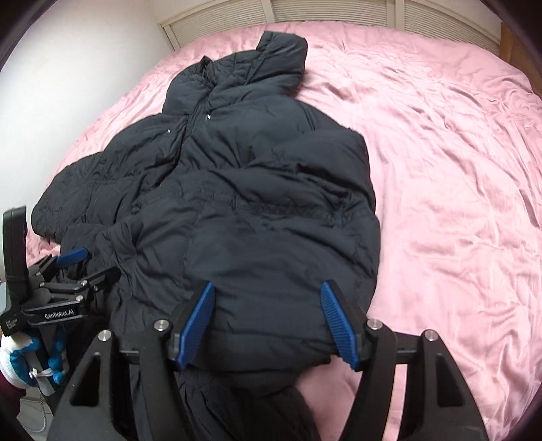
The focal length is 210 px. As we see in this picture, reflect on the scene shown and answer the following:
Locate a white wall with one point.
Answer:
(68, 68)

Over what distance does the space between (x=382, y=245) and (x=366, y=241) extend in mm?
60

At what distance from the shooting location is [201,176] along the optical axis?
177mm

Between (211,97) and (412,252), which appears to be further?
(211,97)

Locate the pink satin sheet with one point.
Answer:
(457, 169)

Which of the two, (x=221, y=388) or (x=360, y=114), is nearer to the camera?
(x=221, y=388)

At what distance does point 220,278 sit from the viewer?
4.97 inches

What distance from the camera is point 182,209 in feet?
0.50

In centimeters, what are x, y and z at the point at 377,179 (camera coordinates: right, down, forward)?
(13.5, -6.1, 22.3)

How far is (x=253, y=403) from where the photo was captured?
0.12 metres

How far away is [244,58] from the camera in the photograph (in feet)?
1.21

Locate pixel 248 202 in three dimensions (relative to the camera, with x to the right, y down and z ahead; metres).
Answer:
(-0.015, -0.021, 0.166)

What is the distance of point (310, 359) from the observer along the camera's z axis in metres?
0.11

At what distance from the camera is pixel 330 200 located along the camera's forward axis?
6.41 inches

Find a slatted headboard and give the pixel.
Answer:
(338,10)

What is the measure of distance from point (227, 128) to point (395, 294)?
0.875 feet

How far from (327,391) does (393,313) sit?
0.324ft

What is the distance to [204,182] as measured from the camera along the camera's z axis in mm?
171

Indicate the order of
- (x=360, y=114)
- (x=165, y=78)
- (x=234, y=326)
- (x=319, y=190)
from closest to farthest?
1. (x=234, y=326)
2. (x=319, y=190)
3. (x=360, y=114)
4. (x=165, y=78)

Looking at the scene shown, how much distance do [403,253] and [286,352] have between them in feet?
0.52
